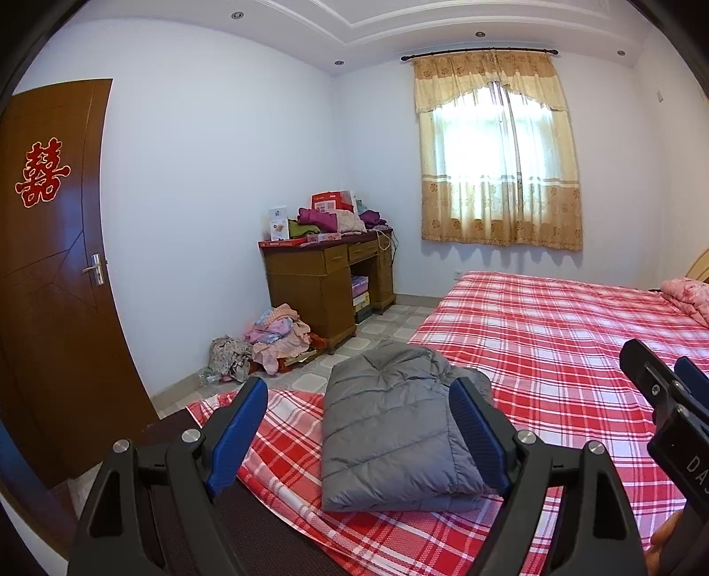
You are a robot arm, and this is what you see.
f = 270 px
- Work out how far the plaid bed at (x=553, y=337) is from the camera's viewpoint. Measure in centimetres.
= 65.8
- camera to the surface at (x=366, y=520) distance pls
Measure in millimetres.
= 269
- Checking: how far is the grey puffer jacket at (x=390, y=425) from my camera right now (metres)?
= 0.363
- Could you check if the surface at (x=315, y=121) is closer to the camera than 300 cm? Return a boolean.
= True
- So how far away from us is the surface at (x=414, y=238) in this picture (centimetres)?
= 254.7
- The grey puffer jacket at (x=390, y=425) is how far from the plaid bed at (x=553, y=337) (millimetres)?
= 620
